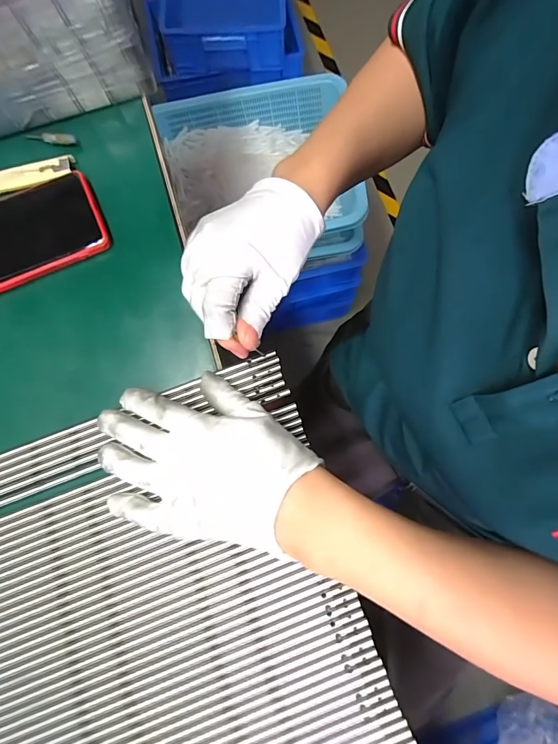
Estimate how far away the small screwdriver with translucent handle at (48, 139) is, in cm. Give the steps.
Edges: (25, 136), (77, 141)
Physical size ≈ 4.6 cm
Size in pixels = √((77 - 25)² + (141 - 136)²) = 52 px
Focal length ≈ 390 px
Distance from the camera = focal length · physical size / size in pixels = 390 · 4.6 / 52 = 34.5 cm
